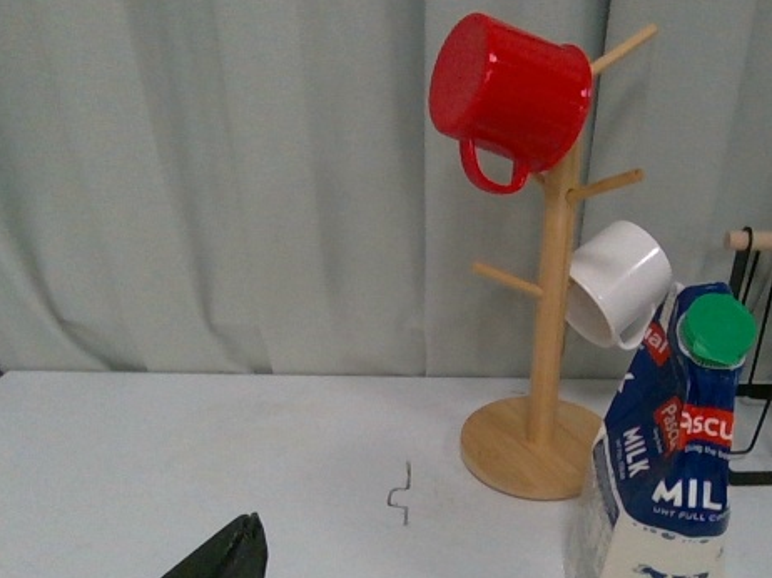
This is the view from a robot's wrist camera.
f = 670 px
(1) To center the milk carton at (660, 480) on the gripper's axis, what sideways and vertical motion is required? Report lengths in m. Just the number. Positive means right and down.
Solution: [0.079, 0.118]
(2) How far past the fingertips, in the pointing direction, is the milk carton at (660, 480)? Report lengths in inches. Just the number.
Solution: 6.2
